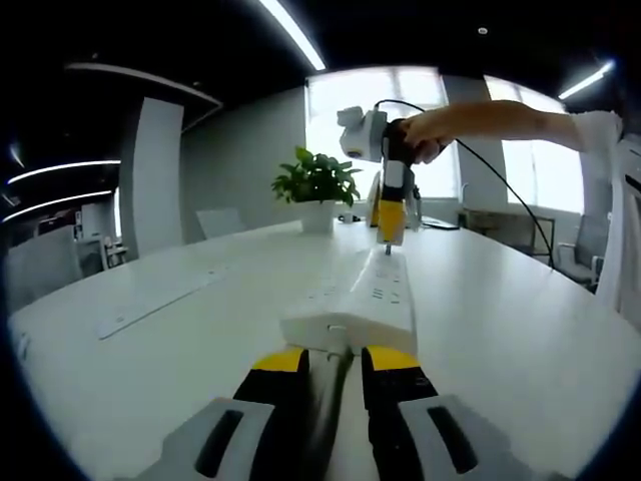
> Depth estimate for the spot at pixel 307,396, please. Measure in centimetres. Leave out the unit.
10.1
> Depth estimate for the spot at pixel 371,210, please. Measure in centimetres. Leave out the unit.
92.6
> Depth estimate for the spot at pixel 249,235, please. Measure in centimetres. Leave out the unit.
95.6
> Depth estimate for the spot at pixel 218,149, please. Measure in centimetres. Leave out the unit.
263.5
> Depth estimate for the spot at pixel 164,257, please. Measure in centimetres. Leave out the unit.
57.9
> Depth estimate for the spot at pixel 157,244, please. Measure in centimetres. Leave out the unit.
200.0
